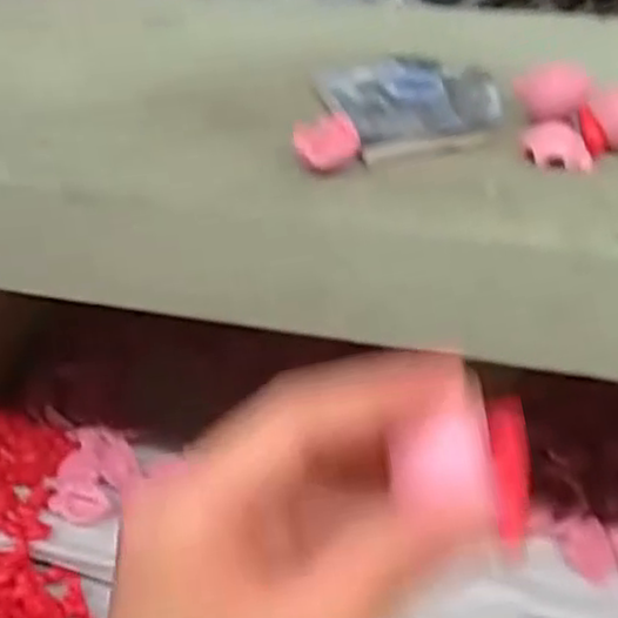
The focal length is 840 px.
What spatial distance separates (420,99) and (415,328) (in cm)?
13.1

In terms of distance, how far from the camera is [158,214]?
14.73 inches

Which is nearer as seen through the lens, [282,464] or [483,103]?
[282,464]

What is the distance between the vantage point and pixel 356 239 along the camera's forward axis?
35.5cm

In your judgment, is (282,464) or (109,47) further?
(109,47)

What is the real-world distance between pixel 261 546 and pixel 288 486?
14 millimetres

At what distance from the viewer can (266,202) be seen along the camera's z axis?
370mm

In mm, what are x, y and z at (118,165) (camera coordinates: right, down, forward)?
(-89, -67, 389)

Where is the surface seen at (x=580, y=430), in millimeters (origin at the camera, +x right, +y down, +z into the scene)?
(192, 86, 608)

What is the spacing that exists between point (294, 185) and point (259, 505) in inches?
8.26

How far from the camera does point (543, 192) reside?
0.368 metres

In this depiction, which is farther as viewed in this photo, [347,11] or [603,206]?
[347,11]

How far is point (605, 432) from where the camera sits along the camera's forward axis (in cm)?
61.0

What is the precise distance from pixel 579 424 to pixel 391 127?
307 mm

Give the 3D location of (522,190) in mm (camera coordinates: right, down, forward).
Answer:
(91, -51, 367)

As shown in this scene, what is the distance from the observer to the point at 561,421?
0.612 m

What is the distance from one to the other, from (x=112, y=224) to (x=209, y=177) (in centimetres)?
4.9

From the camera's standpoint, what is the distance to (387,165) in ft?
1.258

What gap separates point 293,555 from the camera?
0.632 ft

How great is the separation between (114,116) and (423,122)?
0.156 meters

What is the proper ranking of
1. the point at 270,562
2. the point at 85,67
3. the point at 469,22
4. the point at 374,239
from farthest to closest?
1. the point at 469,22
2. the point at 85,67
3. the point at 374,239
4. the point at 270,562

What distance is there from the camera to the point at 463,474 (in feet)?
0.653

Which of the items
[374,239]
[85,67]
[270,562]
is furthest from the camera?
[85,67]
